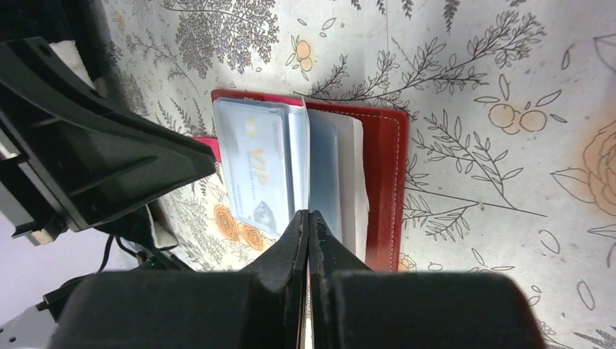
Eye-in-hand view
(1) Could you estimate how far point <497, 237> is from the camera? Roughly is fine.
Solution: 5 inches.
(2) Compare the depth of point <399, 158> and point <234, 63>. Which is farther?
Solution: Point <234, 63>.
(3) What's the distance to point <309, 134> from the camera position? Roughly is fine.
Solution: 7 inches.
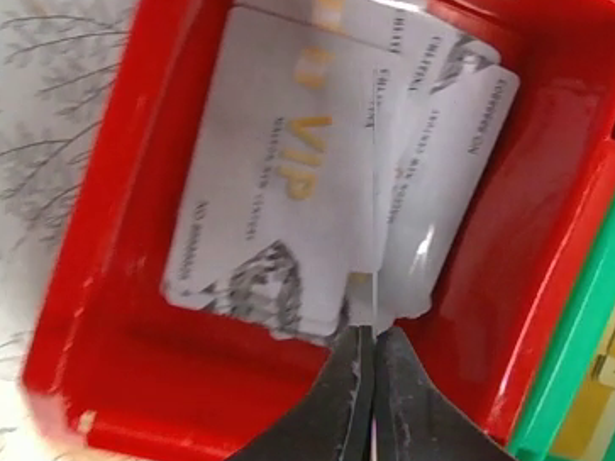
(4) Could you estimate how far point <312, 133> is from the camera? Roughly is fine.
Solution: 9 inches.
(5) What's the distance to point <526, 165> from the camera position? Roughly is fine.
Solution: 8 inches.
